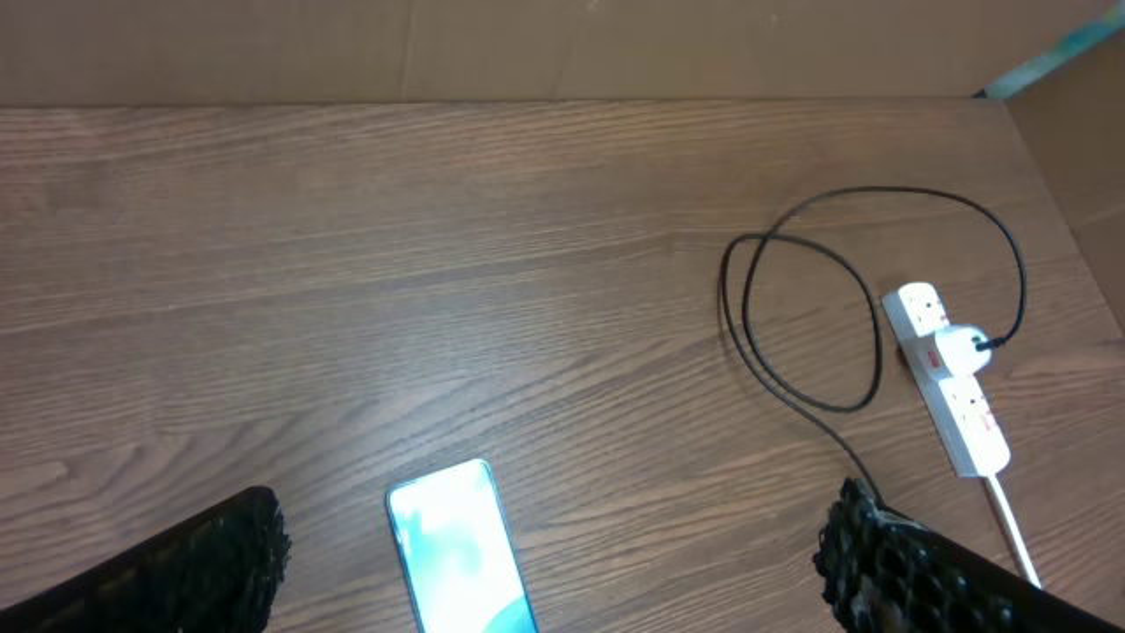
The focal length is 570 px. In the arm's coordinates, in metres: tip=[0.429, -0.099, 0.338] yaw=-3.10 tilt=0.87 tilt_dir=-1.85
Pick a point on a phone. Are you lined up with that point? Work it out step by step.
Phone: pixel (443, 507)
Where the gripper would land, going straight down: (393, 525)
Gap right in the image ~ 0.034 m
Gap up in the image ~ 0.013 m
Image right, in the arm's axes = (cos(yaw), sin(yaw)) = (cos(-3.10), sin(-3.10)) = (-0.999, -0.042)
Image up, in the arm's axes = (-sin(yaw), cos(yaw)) = (0.042, -0.999)
Move = gap right * image right + gap up * image up = 0.034 * (-0.999, -0.042) + 0.013 * (0.042, -0.999) = (-0.033, -0.014) m
New position = tip + move = (0.429, -0.099) + (-0.033, -0.014) = (0.396, -0.113) m
Length of the move = sqrt((-0.033)**2 + (-0.014)**2) = 0.036 m
Lined up (within 0.02 m)? 0.036 >= 0.02, so no
